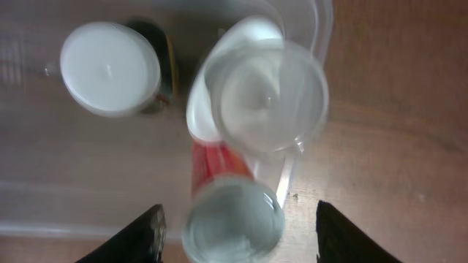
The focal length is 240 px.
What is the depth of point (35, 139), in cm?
19.1
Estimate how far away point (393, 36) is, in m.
0.213
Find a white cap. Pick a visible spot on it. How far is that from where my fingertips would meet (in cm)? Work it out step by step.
Where the fingertips would meet: at (231, 217), depth ≈ 9.5 cm
White cap: at (110, 62), depth ≈ 8.1 cm
Ahead = object depth − fingertip depth = 8.1 − 9.5 = -1.4 cm
Right of the fingertips ≈ -4.2 cm
Down from the fingertips ≈ -5.8 cm
Straight-line distance = √(ahead² + right² + down²) = √((-1.4)² + (-4.2)² + (-5.8)²) = 7.3 cm
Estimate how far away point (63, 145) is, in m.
0.196
